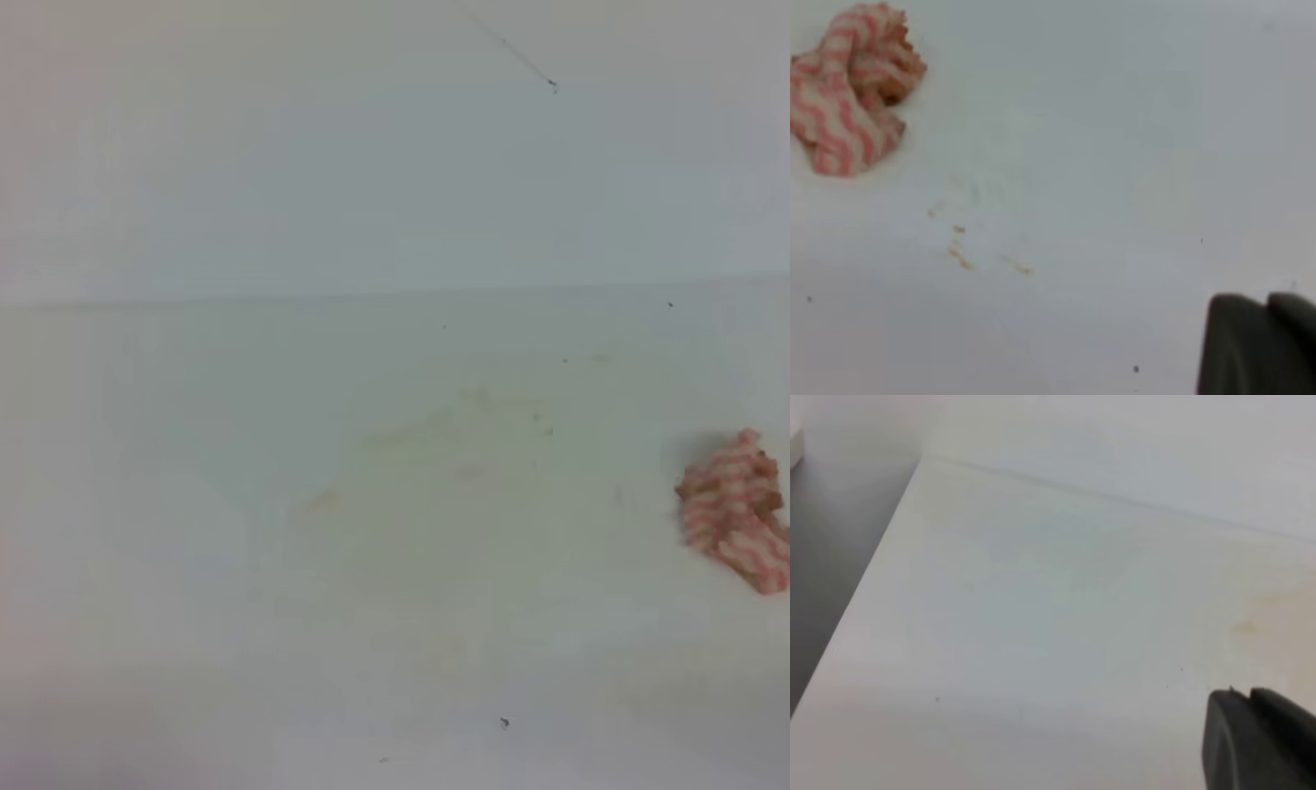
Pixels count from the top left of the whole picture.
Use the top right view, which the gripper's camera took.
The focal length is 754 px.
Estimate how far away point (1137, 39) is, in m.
0.58
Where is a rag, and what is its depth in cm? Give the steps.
Pixel: (842, 89)
Edge pixels: (818, 44), (901, 139)
Size in pixels = √((901 − 818)² + (139 − 44)²) = 126 px
Real size ≈ 6.8 cm
Depth = focal length × real size ÷ size in pixels = 754 × 6.8 ÷ 126 = 40.7 cm
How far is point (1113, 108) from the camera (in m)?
0.49
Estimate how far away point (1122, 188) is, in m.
0.43
